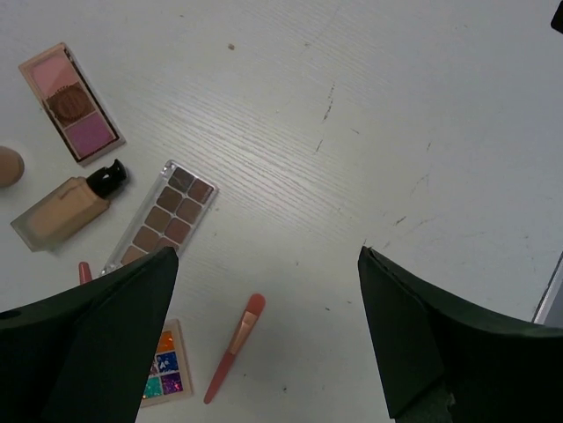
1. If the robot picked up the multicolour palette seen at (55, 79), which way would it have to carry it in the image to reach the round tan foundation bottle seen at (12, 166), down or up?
down
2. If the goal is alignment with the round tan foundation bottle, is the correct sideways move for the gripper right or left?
left
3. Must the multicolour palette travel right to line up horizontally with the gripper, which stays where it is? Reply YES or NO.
YES.
